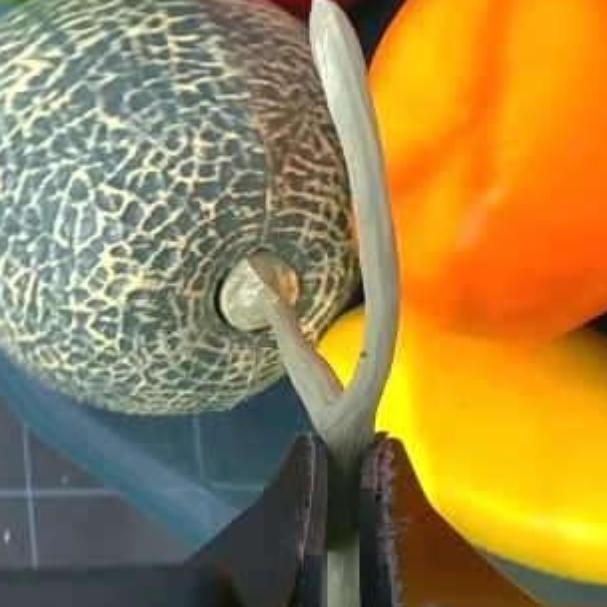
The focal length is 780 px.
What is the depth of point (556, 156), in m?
0.14
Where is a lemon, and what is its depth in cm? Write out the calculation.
Pixel: (580, 464)
Edges: (545, 571), (603, 338)
Span in the image = sqrt((603 - 545)^2 + (571 - 338)^2) = 240 px
Actual span: about 5.6 cm
Distance from the camera = focal length * actual span / span in the image = 780 * 5.6 / 240 = 18.2 cm
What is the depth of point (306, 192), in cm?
17.8
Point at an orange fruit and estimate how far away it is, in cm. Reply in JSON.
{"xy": [530, 124], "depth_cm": 14.0}
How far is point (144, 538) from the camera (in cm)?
31.8
